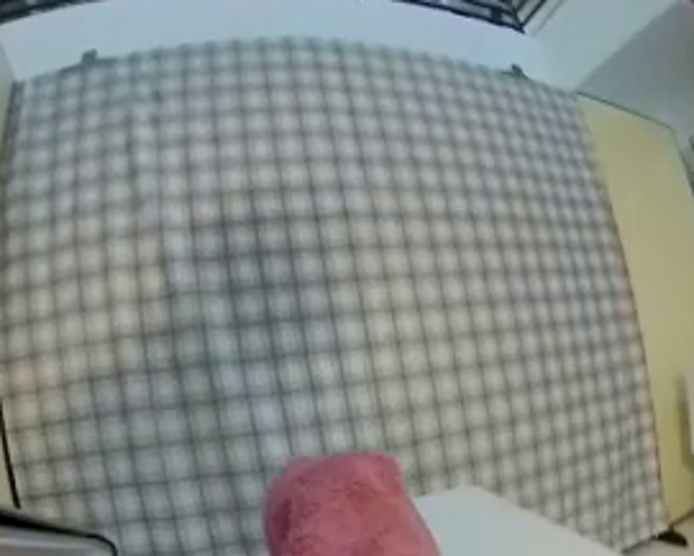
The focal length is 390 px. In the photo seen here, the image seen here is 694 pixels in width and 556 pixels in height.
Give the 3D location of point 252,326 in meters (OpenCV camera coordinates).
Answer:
(-0.206, 0.100, 0.827)

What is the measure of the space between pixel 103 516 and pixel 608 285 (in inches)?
61.17

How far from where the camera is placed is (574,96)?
1.411 meters

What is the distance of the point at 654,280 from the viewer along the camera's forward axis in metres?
1.223

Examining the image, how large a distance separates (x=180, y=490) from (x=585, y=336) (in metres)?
1.172

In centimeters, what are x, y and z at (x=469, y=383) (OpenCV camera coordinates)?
(30.6, 25.0, 90.2)

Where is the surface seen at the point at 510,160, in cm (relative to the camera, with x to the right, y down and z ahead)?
(49.8, -38.3, 117.7)

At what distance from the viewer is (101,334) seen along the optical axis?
30.06 inches

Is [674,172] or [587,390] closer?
[587,390]

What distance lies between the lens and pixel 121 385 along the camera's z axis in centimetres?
73.6

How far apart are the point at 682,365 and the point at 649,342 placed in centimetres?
22.9

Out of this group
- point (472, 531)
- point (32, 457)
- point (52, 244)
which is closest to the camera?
point (472, 531)

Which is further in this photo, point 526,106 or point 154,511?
point 526,106

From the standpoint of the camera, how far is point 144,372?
29.63 inches

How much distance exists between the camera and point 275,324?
2.754 feet

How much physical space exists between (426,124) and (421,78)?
185 mm

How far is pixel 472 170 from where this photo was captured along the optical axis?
1.116 metres

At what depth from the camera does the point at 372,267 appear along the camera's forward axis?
0.931 metres

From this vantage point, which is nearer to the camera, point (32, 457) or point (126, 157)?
point (32, 457)

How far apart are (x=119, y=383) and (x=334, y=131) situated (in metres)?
0.796

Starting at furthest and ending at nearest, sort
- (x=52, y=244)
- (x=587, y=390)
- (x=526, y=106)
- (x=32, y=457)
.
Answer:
(x=526, y=106) → (x=587, y=390) → (x=52, y=244) → (x=32, y=457)

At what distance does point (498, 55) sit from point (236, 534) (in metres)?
2.736

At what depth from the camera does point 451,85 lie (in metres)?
1.213
